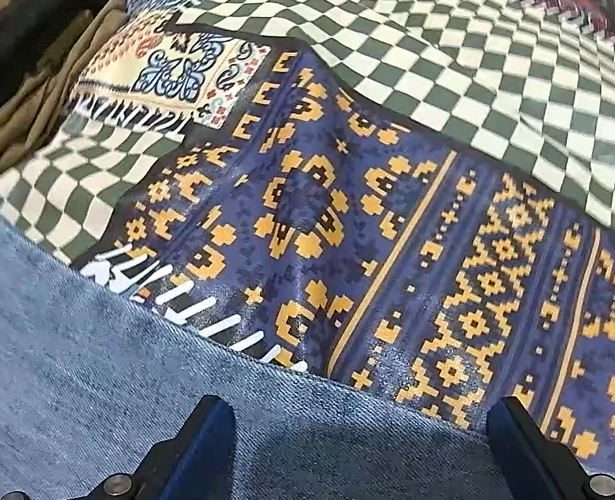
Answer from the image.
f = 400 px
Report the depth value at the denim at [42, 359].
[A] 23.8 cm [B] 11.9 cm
[B] 11.9 cm
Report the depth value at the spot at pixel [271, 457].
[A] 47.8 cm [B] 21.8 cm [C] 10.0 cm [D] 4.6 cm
[C] 10.0 cm
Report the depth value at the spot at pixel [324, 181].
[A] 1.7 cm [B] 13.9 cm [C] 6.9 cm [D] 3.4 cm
[B] 13.9 cm
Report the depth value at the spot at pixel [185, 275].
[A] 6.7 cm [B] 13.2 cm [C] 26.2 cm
[B] 13.2 cm
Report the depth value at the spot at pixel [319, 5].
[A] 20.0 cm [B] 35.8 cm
[A] 20.0 cm
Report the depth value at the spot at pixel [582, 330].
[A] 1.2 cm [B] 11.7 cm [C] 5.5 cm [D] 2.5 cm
[B] 11.7 cm
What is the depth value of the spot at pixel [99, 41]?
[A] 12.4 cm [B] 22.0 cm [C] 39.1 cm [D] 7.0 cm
[B] 22.0 cm
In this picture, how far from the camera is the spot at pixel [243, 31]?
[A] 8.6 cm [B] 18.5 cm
[B] 18.5 cm
